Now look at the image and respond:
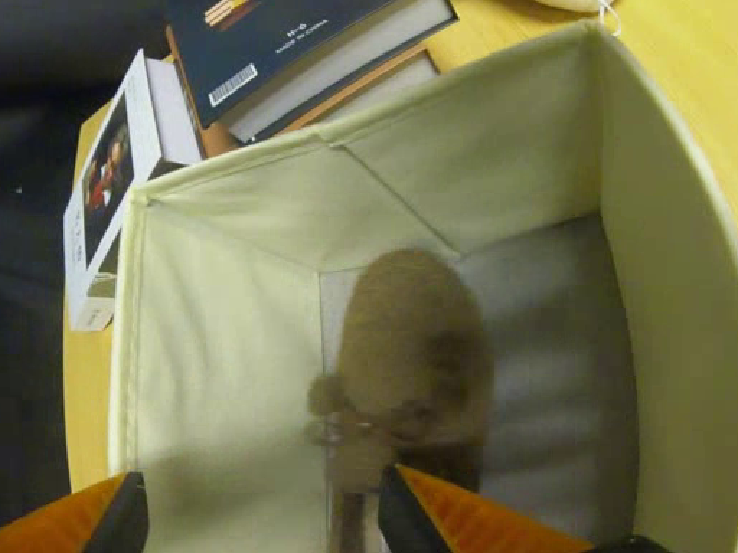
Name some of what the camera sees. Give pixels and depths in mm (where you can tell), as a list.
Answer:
- small white carton [116, 187]
- dark book [303, 15]: 248 mm
- brown shoe [404, 360]
- open cream storage box [670, 231]

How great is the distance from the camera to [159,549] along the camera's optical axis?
15.1 centimetres

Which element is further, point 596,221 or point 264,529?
point 596,221

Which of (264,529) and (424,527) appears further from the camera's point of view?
(264,529)

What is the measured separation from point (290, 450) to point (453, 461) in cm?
9.6

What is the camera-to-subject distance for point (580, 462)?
0.230 metres

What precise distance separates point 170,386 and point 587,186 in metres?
0.228

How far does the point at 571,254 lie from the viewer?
0.855 feet

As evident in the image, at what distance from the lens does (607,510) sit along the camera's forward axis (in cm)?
21.1

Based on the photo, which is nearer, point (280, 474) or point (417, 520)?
point (417, 520)

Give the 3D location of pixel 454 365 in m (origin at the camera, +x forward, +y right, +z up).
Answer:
(0.269, 0.051, -0.058)

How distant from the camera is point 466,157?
0.190 metres

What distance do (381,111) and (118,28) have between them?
605mm

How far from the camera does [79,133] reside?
0.664 metres

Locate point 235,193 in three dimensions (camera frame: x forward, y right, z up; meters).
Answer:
(0.200, -0.058, 0.043)

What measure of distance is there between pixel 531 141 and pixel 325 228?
0.387 feet

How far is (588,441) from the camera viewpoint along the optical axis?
23.2 cm

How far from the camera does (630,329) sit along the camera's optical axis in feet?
0.759
